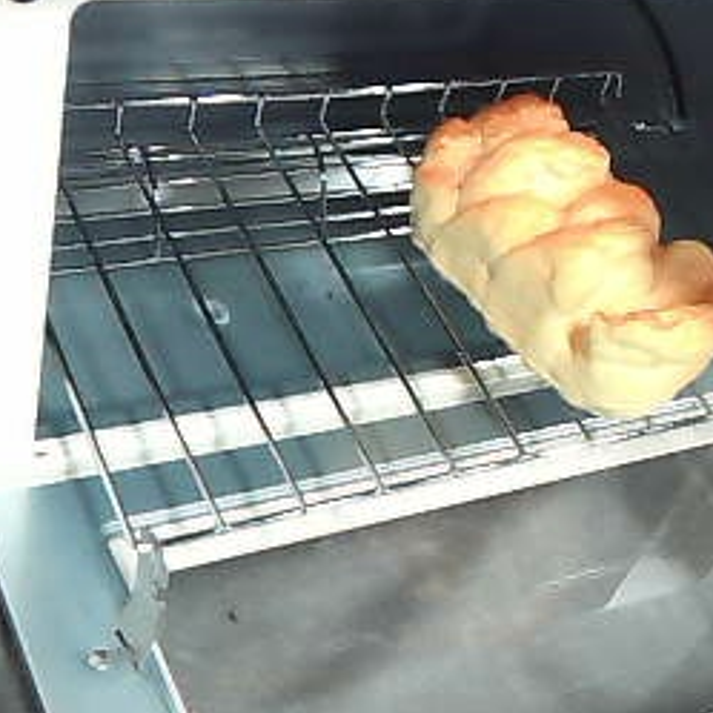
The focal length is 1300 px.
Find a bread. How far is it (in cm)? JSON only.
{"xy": [617, 313], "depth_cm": 35.6}
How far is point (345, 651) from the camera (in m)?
0.400
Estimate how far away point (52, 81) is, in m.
0.251
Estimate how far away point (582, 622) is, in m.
0.431
